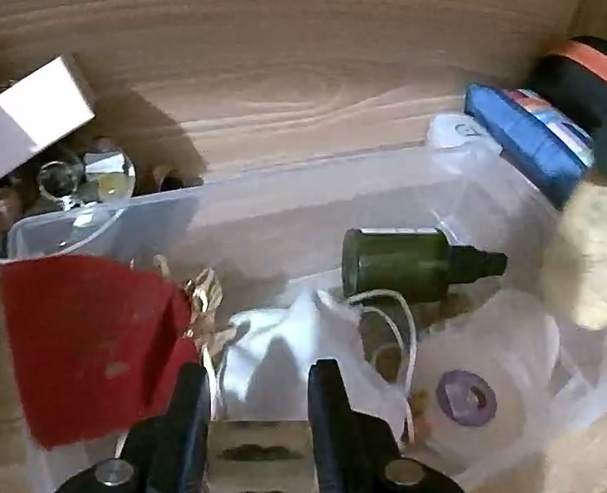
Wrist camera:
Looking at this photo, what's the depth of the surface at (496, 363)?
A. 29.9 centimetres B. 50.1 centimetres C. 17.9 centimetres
C.
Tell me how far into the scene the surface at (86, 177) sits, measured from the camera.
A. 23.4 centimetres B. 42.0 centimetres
A.
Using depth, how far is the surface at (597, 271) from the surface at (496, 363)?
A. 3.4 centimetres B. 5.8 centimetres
B.
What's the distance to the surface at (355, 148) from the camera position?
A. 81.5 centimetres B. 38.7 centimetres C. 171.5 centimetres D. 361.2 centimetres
B.
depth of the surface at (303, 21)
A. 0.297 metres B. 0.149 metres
A.
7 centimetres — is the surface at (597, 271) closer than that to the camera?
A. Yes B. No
B.
